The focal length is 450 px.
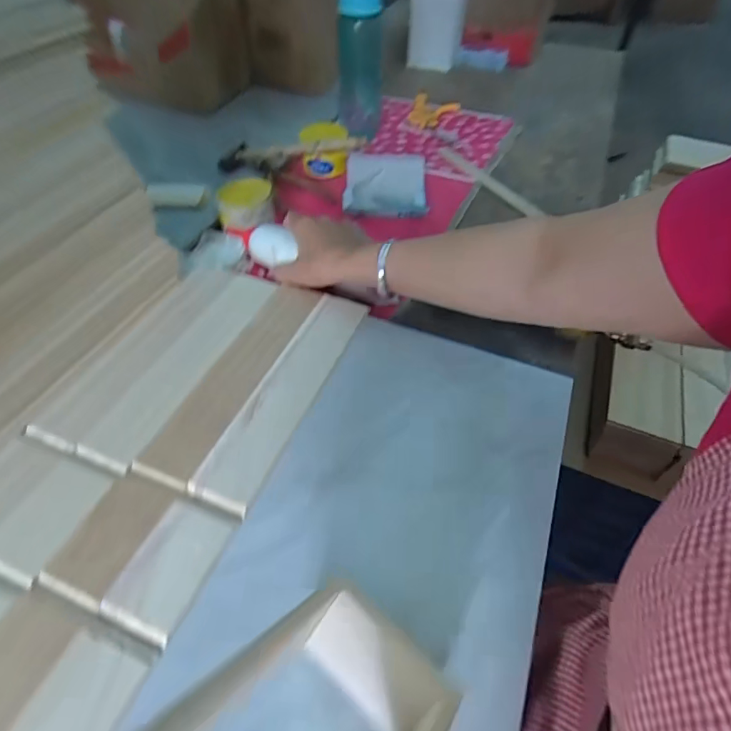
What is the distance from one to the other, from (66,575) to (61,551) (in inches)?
0.83

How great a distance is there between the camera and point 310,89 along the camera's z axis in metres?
1.102

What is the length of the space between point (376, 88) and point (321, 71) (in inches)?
7.09

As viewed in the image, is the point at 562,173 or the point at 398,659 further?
the point at 562,173

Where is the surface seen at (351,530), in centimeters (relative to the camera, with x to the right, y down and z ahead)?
(-1.2, 13.9, 38.5)

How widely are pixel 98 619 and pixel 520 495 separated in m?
0.340

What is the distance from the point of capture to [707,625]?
0.147 meters

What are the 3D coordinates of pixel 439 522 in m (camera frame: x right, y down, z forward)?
(0.064, 0.136, 0.393)

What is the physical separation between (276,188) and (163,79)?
451mm

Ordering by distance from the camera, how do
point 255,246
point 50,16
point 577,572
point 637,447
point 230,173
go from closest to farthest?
point 50,16, point 255,246, point 637,447, point 230,173, point 577,572

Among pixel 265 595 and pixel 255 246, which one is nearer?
pixel 265 595

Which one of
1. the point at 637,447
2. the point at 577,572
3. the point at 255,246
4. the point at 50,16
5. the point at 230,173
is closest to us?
the point at 50,16

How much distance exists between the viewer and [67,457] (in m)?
0.404

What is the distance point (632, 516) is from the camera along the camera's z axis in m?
0.765

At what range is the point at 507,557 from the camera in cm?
37.6

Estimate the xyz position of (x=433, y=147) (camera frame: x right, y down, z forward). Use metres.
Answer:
(0.127, -0.405, 0.844)

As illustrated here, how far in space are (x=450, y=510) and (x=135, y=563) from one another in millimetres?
256

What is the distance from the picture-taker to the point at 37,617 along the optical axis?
32.0 cm

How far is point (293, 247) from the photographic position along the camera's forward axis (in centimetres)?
54.3

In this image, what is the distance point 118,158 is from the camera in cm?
44.8

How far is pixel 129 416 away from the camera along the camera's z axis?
491 mm

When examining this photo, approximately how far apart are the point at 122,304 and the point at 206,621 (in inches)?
13.42

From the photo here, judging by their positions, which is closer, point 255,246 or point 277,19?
point 255,246
